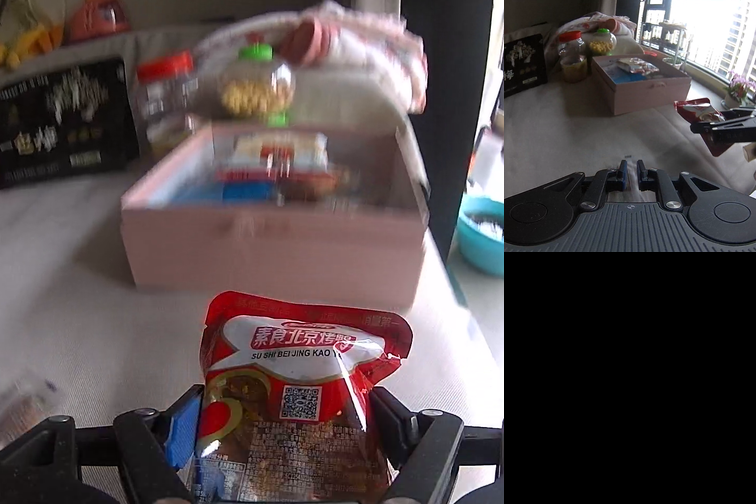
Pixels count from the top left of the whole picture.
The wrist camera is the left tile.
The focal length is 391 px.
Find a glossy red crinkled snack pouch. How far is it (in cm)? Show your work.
Position in the image: (298, 392)
Opposite edges: (204, 395), (370, 416)
Size in pixels = √((370 - 204)² + (416 - 395)²) = 167 px
Real size ≈ 5.4 cm
Distance = focal length · real size / size in pixels = 391 · 5.4 / 167 = 12.6 cm
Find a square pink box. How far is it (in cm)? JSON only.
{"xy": [272, 240], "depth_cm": 23.1}
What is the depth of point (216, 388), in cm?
12.6
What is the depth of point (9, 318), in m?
0.253
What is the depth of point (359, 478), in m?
0.102
